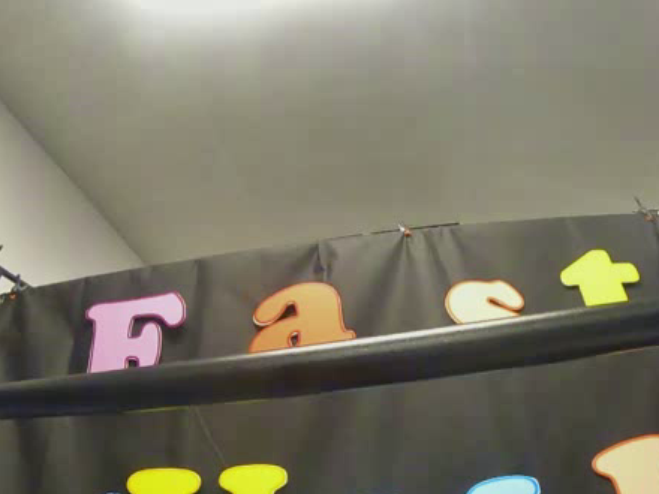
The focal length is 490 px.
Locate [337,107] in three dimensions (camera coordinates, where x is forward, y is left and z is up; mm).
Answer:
(2098, -53, 726)

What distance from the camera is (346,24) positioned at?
177.6cm

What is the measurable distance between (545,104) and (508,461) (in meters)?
1.937

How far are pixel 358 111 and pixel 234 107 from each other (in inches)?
21.56

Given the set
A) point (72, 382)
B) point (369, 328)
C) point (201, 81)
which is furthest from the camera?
point (201, 81)

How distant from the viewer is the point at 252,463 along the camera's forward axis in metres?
0.736

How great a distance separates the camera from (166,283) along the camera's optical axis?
1.097 metres

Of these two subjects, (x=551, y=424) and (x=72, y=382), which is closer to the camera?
(x=72, y=382)

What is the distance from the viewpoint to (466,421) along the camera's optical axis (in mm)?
753

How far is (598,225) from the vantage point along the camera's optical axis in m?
1.106

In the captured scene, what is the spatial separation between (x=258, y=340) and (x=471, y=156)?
5.821 feet

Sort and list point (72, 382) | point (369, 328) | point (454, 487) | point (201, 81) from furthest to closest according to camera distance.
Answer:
point (201, 81) → point (369, 328) → point (454, 487) → point (72, 382)

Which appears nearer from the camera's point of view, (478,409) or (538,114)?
(478,409)

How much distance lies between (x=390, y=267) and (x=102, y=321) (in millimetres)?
680

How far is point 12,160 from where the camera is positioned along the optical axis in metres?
1.884

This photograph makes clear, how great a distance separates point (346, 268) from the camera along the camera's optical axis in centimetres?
107.1

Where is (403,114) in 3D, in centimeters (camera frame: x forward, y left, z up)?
(213.4, -34.9, 70.5)

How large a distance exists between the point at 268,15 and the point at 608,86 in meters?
1.536

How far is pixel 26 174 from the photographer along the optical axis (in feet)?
6.407

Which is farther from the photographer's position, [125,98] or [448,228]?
[125,98]

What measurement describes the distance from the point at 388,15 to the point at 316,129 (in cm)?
71.5

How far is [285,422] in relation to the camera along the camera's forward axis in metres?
0.793

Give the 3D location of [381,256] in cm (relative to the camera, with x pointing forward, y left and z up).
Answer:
(108.7, -11.7, -2.2)
